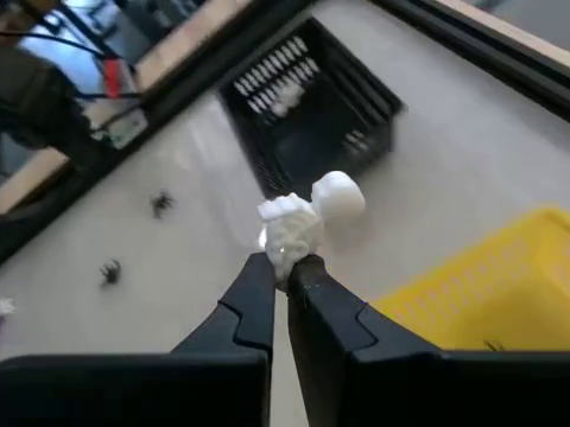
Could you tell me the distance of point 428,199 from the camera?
28.1cm

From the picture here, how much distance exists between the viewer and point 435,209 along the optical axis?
276mm

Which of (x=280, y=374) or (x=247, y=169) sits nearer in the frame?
(x=280, y=374)

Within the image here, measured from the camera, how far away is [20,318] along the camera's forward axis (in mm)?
431

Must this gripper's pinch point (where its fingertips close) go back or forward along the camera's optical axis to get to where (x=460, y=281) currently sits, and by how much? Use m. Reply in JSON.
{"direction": "forward", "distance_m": 0.100}

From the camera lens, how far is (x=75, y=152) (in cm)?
45.0

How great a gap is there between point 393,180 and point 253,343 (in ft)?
0.846

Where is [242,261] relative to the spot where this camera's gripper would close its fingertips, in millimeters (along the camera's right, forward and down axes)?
(-38, 217, 23)

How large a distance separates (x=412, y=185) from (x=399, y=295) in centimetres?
11.2

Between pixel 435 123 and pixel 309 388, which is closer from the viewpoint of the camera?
pixel 309 388

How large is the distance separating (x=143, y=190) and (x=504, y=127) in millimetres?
354

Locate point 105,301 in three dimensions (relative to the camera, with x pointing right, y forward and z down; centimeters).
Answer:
(-18.4, 38.1, 9.1)

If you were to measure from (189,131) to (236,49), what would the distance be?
0.112m

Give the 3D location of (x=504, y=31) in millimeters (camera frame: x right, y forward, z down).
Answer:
(165, 304, -138)

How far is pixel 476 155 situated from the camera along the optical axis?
0.919 feet

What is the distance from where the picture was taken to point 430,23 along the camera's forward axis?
13.36 inches

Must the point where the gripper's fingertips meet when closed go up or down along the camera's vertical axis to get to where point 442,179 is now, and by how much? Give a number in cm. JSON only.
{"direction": "up", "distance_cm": 4.2}

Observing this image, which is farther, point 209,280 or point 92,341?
point 92,341

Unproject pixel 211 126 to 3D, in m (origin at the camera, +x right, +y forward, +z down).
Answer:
(-0.083, 0.431, -0.098)

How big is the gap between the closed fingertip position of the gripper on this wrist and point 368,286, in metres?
0.174

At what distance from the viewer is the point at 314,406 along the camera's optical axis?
82mm

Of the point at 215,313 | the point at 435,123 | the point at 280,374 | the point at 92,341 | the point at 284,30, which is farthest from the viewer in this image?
the point at 284,30

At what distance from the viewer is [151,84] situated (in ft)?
1.628

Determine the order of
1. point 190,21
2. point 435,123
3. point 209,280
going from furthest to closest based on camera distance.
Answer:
point 190,21 > point 209,280 > point 435,123

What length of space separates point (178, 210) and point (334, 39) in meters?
0.217

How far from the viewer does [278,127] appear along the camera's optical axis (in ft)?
1.218

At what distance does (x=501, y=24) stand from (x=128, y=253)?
393 millimetres
